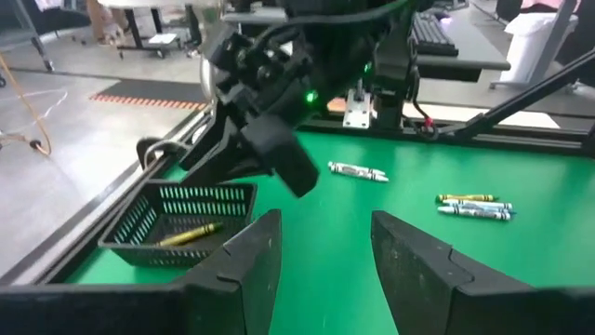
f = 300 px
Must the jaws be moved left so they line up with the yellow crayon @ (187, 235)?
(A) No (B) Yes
B
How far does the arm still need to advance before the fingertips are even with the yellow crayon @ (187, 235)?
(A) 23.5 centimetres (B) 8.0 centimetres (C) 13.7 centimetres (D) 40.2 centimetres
A
